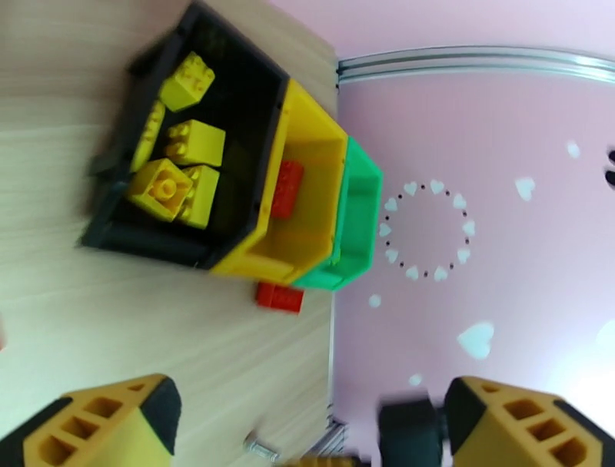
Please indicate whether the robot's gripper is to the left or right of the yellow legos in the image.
right

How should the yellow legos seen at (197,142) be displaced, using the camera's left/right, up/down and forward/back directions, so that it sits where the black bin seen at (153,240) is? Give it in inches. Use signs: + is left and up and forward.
[0.8, -3.1, -1.2]

